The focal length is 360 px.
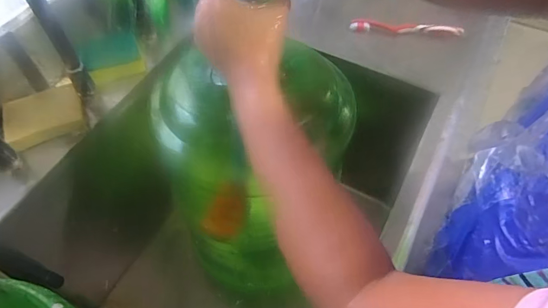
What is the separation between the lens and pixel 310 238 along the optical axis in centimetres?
27.1

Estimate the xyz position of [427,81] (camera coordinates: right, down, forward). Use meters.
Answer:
(0.243, -0.113, 0.594)

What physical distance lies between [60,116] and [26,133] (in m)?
0.05

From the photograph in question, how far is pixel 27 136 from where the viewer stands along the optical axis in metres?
0.49

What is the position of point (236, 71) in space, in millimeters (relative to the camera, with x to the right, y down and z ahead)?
(-35, -73, 336)

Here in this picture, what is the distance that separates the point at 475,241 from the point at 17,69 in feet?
1.97

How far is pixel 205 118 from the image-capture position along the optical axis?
397mm

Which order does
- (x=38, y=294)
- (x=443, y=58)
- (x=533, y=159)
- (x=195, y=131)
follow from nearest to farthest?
(x=533, y=159) < (x=38, y=294) < (x=195, y=131) < (x=443, y=58)

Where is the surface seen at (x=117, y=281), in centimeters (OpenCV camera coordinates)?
(-31.9, 26.0, 71.6)

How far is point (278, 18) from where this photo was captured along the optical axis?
0.34 metres

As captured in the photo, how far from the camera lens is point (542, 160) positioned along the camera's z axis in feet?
0.67

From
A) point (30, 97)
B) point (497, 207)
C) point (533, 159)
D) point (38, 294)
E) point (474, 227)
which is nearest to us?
point (533, 159)

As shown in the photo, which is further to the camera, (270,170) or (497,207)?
(270,170)

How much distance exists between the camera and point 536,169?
8.13 inches

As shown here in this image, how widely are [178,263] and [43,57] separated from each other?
0.48m

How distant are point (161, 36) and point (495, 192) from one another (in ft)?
1.91

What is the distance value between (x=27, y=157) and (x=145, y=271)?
0.36 metres

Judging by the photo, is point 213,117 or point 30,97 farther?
point 30,97

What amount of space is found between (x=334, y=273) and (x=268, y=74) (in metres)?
0.18

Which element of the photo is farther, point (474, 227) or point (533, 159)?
point (474, 227)

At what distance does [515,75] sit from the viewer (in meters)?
0.65

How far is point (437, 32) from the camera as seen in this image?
0.64m

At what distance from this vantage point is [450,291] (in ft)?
0.71
